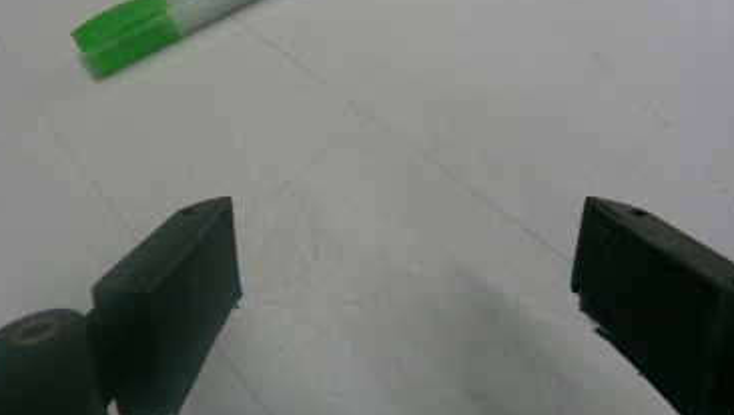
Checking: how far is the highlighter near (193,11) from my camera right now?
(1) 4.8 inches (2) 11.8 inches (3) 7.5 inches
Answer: (3)
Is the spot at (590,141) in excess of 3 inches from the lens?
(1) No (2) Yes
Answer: (2)
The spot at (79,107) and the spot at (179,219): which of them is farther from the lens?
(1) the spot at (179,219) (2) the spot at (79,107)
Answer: (2)
